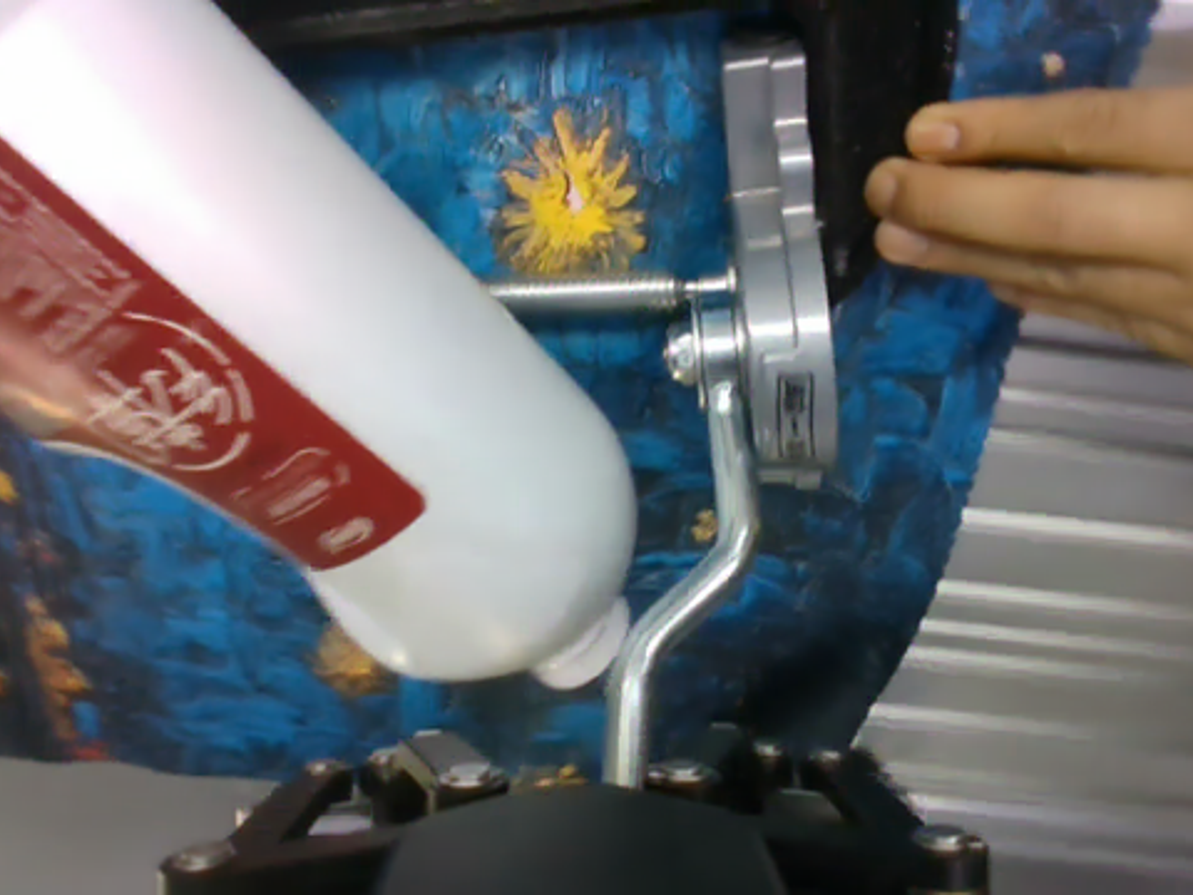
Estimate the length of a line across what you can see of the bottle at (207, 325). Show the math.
Physical span ≈ 9.6 cm
Edge pixels: (110, 458), (343, 141)
Span in pixels = √((343 − 110)² + (458 − 141)²) = 393 px
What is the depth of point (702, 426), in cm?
39.9
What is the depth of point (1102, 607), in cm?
44.4
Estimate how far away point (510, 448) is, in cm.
29.2
